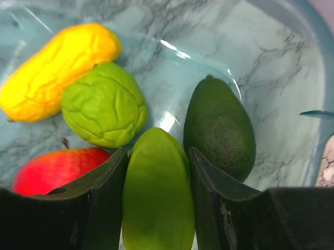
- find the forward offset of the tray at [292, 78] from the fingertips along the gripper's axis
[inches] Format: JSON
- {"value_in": 3.6}
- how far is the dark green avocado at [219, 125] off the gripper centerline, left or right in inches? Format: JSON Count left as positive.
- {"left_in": -1.8}
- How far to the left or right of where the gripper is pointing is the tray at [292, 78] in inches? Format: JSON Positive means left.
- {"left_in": -5.3}
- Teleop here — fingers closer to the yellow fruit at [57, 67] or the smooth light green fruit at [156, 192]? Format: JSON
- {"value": "smooth light green fruit"}
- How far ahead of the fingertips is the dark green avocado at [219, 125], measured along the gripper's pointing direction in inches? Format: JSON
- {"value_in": 0.8}
